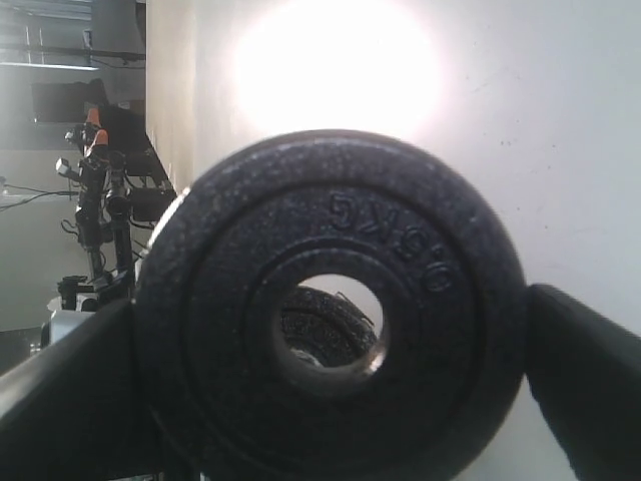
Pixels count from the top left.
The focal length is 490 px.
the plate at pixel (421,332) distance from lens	93 mm.
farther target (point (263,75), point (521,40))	Point (263,75).
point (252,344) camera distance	92 mm.
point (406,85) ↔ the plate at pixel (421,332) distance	247 mm.
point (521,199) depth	223 mm.
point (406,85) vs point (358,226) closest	Point (358,226).
